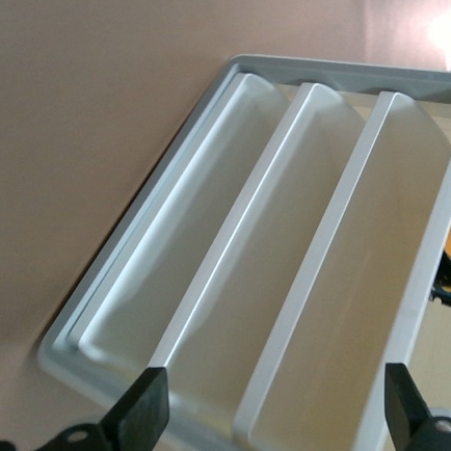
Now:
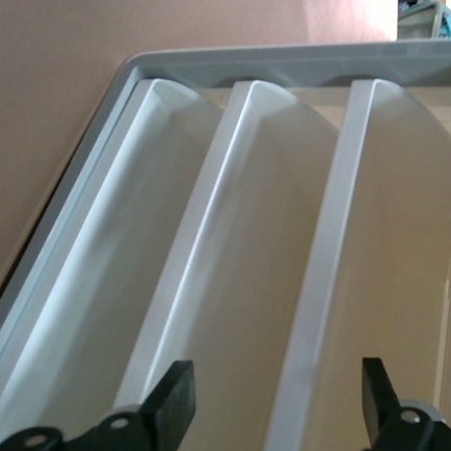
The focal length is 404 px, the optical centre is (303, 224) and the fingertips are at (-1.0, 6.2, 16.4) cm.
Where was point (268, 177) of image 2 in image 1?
[313, 152]
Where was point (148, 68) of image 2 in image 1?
[244, 65]
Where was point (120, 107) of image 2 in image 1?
[219, 93]
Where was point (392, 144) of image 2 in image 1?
[403, 141]
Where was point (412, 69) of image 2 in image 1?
[421, 88]
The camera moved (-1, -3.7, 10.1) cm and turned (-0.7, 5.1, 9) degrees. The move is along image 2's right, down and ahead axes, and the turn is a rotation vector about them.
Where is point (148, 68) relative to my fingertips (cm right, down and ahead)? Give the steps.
In image 1: (244, 65)
Lens distortion: small
With the camera's turn undone = (244, 65) rotated by (0.7, -5.1, -9) degrees = (181, 70)
Shift in x = 181 - 148 = 33 px
Pixels from centre = 181 - 303 = -122 px
Depth = (focal length · move right - pixels from centre · move ahead) / shift = (404 · (-1) - (-122) · 10.1) / 33 = (-404 - (-1232.2)) / 33 = 828.2 / 33 = 25.1 cm
Right of the camera ≈ -9.7 cm
Down from the camera ≈ -9.8 cm
From the fingertips = (right, down, depth) - fingertips = (-9.7, -9.8, 25.1) - (-1.0, 6.2, 16.4) = (-8.7, -16.0, 8.7) cm
Is that point where the fingertips would close? no
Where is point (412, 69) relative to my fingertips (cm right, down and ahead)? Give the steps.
In image 1: (421, 88)
Lens distortion: small
With the camera's turn undone = (421, 88) rotated by (0.7, -5.1, -9) degrees = (361, 71)
Shift in x = 361 - 412 = -51 px
Pixels from centre = 361 - 303 = 58 px
Depth = (focal length · move right - pixels from centre · move ahead) / shift = (404 · (-1) - 58 · 10.1) / (-51) = (-404 - 585.8) / (-51) = -989.8 / (-51) = 19.4 cm
Right of the camera = (x - centre x) · depth / focal length = (412 - 303) · 19.4 / 404 = 5.2 cm
Down from the camera = (y - centre y) · depth / focal length = (69 - 224) · 19.4 / 404 = -7.4 cm
From the fingertips = (right, down, depth) - fingertips = (5.2, -7.4, 19.4) - (-1.0, 6.2, 16.4) = (6.2, -13.6, 3.0) cm
Is that point where the fingertips would close? no
